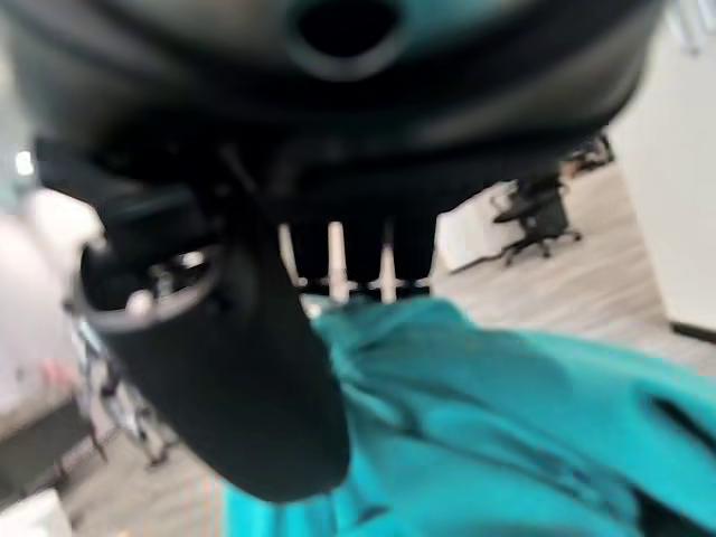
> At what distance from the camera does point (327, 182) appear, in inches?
2.4 inches
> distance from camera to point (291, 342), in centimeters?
7.2 centimeters
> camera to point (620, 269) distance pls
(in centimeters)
149.8 centimeters
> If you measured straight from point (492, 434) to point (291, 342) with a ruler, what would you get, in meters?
0.058 meters
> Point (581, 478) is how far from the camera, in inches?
3.3 inches
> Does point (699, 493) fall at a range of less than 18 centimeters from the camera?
Yes
